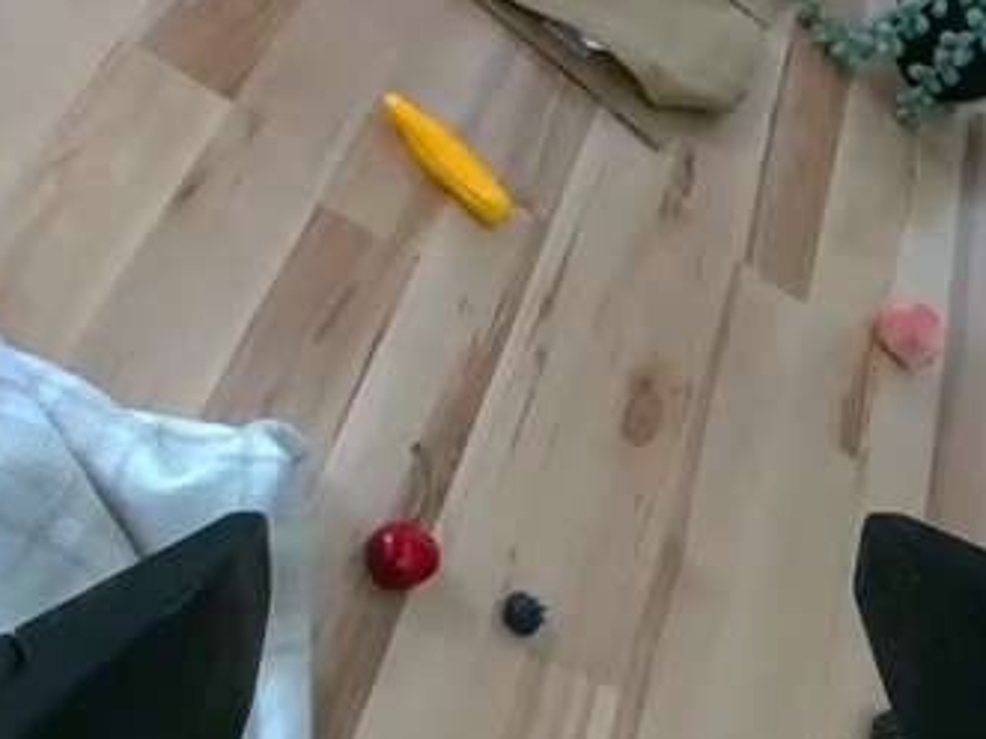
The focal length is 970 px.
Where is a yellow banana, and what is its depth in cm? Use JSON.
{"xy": [436, 147], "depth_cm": 37.8}
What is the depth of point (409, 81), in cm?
39.8
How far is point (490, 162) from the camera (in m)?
0.40
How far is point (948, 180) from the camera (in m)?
0.55
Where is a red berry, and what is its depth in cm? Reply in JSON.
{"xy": [403, 549], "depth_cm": 31.0}
